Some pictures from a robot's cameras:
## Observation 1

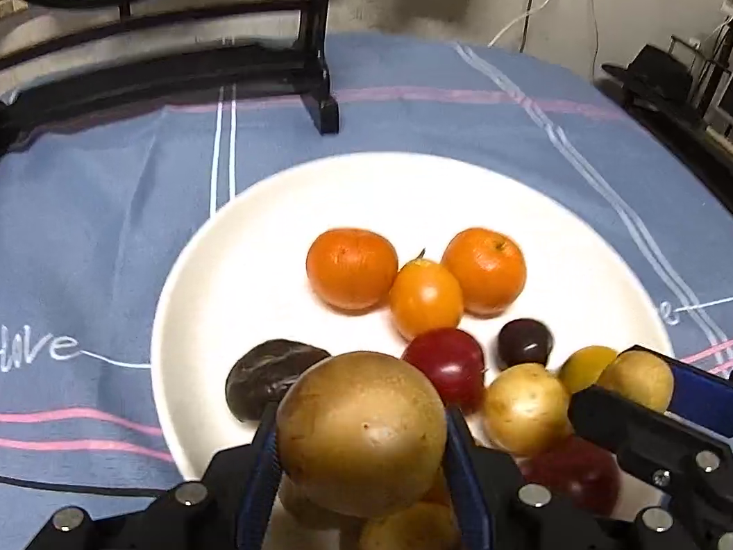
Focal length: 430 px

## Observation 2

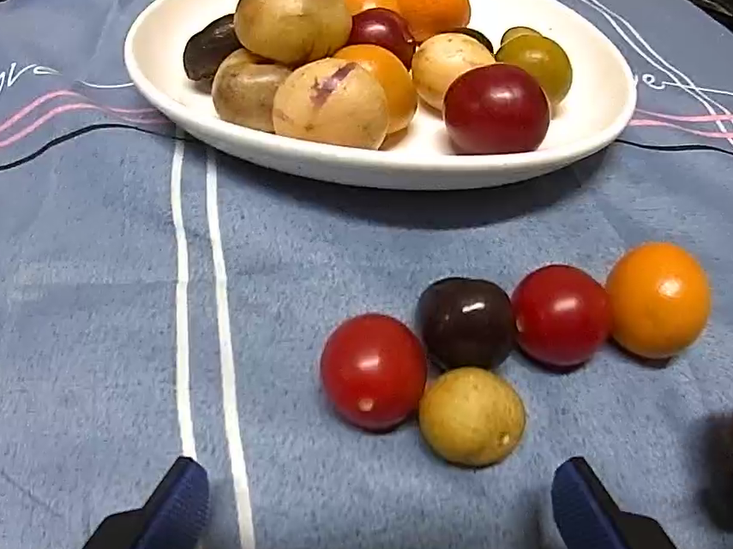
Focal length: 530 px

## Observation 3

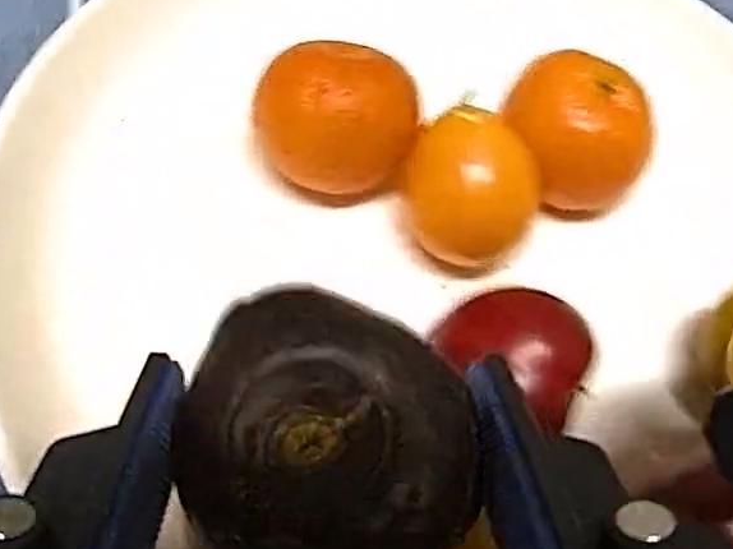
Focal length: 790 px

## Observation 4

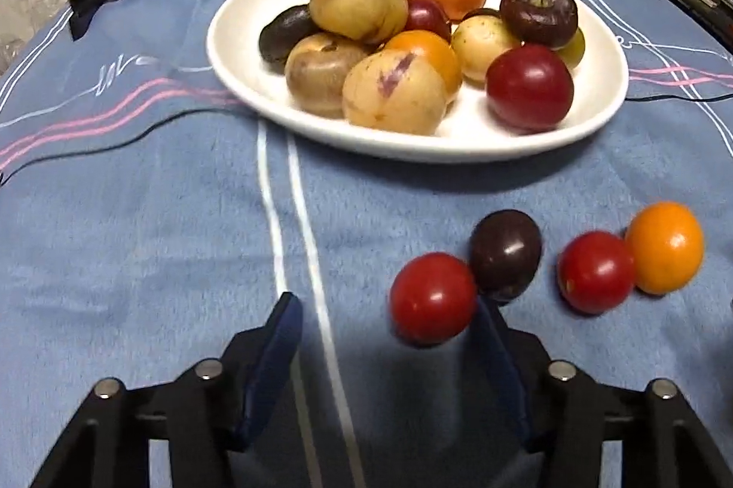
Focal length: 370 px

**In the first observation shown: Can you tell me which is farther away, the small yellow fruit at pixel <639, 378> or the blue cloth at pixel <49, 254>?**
the blue cloth

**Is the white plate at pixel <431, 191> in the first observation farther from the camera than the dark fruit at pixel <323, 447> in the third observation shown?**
yes

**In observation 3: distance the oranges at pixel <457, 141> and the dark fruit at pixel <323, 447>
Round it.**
10 cm

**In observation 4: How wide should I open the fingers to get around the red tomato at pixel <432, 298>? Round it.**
3 cm

